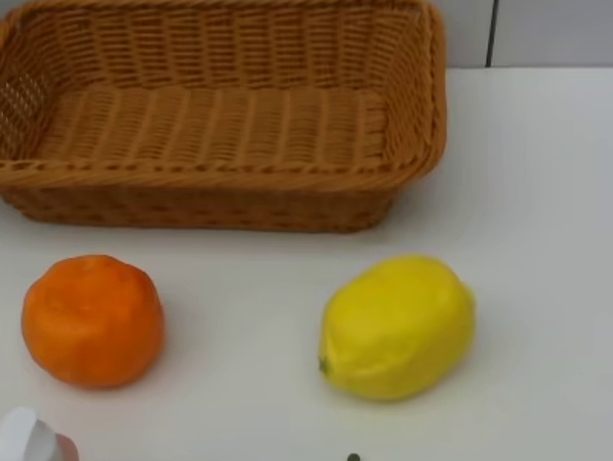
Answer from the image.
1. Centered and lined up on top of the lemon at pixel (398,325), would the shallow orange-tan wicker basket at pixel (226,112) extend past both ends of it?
yes
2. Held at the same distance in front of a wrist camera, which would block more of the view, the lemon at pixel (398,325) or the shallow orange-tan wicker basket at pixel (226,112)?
the shallow orange-tan wicker basket
